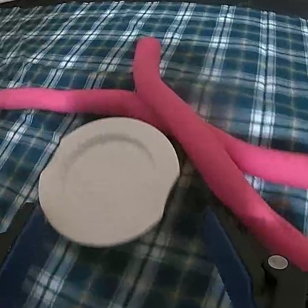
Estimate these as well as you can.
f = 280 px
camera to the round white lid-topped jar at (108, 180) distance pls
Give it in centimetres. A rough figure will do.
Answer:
12 cm
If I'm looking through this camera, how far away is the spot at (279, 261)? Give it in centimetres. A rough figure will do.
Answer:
8 cm
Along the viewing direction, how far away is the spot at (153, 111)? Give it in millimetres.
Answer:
139 mm
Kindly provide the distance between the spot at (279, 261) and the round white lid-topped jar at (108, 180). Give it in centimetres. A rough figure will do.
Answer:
8 cm
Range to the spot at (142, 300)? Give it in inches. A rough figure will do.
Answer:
4 in
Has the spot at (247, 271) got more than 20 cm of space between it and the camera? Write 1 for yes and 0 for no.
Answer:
0
